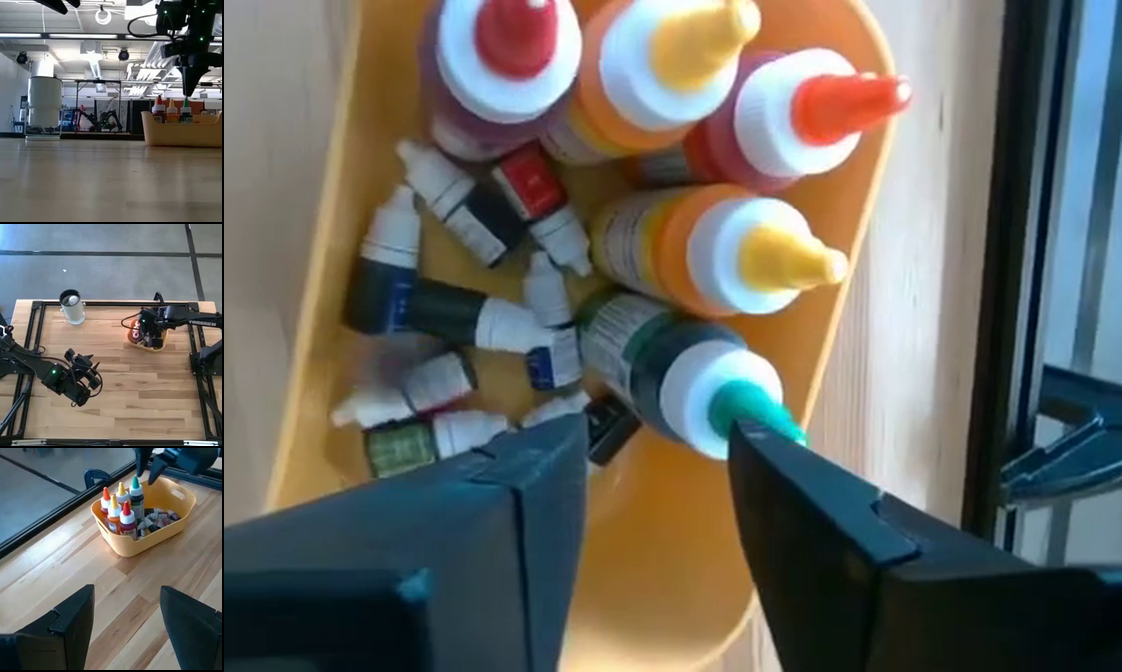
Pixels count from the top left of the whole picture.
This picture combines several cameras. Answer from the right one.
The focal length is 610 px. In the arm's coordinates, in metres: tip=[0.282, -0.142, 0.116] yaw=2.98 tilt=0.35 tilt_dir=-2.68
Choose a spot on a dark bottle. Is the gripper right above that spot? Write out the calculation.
Dark bottle: pixel (694, 381)
Spot straight below the gripper: (558, 352)
Gap right in the picture ≈ 0.018 m
Gap up in the picture ≈ 0.004 m
Picture right, in the arm's axes = (cos(yaw), sin(yaw)) = (cos(2.98), sin(2.98)) = (-0.987, 0.161)
Picture up, in the arm's axes = (-sin(yaw), cos(yaw)) = (-0.161, -0.987)
Move = gap right * picture right + gap up * picture up = 0.018 * (-0.987, 0.161) + 0.004 * (-0.161, -0.987) = (-0.018, -0.001) m
New position = tip + move = (0.282, -0.142) + (-0.018, -0.001) = (0.264, -0.143) m
Length of the move = sqrt((-0.018)^2 + (-0.001)^2) = 0.018 m
Lined up (within 0.02 m)? 0.018 < 0.02, so yes
